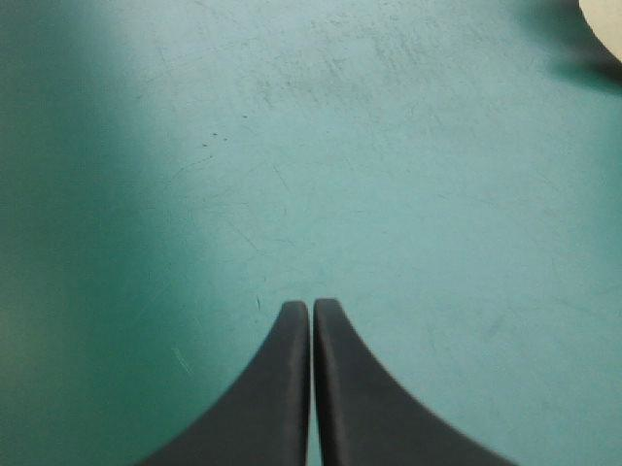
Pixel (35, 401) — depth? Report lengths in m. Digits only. 0.273
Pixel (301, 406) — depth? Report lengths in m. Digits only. 0.077
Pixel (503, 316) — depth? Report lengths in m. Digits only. 0.302
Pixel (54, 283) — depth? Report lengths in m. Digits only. 0.313
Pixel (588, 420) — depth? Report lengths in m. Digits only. 0.269
